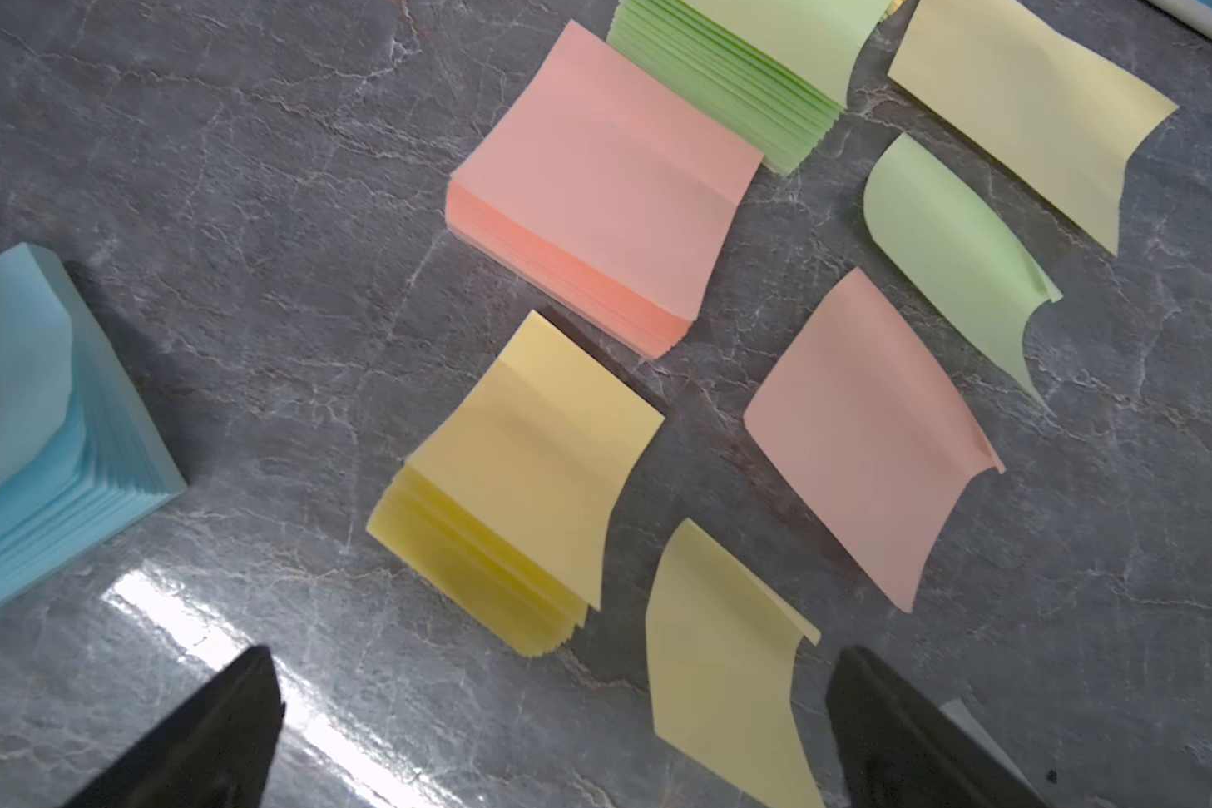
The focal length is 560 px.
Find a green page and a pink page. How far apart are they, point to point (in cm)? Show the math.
Green page: pixel (951, 244), depth: about 20.2 cm
Pink page: pixel (857, 418), depth: about 18.6 cm
Gap across the image: about 7.1 cm
Depth gap = 20.2 - 18.6 = 1.6 cm
Total distance = sqrt(gap across the image^2 + depth gap^2) = sqrt(7.1^2 + 1.6^2) = 7.3 cm
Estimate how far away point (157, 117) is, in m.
0.18
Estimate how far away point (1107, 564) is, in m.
0.20
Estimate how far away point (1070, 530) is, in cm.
19.7
